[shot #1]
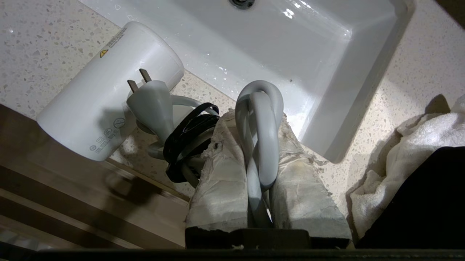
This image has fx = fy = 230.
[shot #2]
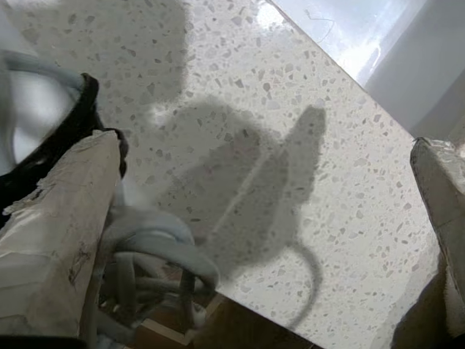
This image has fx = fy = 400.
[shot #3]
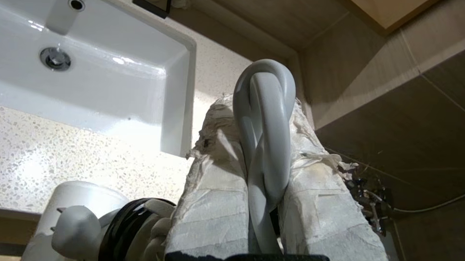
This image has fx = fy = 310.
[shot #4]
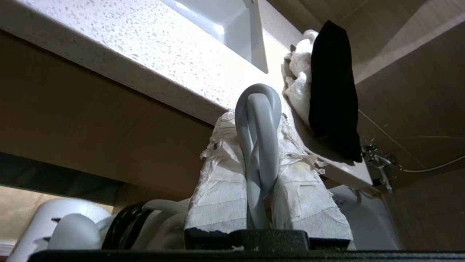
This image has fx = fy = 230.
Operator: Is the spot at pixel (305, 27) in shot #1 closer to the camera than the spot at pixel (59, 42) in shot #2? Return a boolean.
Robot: false
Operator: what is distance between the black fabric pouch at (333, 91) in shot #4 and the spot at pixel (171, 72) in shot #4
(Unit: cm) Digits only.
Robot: 27
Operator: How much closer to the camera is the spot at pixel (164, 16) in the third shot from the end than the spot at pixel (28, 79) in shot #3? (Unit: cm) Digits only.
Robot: 44
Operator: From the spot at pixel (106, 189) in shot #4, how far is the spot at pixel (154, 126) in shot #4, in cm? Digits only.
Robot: 49
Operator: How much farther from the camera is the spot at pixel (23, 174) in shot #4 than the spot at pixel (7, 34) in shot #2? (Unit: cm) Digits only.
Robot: 45
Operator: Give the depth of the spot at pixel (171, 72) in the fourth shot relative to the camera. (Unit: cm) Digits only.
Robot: 26
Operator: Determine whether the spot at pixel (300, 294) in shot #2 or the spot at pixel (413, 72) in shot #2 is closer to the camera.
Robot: spot at pixel (300, 294) in shot #2
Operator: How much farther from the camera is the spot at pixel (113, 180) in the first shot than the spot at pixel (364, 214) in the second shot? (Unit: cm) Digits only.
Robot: 52
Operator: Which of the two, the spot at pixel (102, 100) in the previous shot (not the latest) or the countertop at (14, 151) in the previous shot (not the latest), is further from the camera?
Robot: spot at pixel (102, 100) in the previous shot (not the latest)
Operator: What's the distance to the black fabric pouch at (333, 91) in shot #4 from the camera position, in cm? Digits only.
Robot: 38
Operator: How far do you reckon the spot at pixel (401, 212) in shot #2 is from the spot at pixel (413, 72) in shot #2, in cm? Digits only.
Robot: 13
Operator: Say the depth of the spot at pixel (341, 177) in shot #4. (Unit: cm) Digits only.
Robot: 47
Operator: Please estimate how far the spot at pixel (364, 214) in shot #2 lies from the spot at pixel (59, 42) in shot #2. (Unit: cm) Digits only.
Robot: 18
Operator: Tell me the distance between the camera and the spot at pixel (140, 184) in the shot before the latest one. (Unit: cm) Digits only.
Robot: 48
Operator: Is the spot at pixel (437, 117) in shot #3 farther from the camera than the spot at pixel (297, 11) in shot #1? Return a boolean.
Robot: true
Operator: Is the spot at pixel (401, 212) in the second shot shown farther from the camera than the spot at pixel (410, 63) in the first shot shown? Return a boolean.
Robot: false
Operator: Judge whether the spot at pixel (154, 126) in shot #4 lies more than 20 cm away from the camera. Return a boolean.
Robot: true
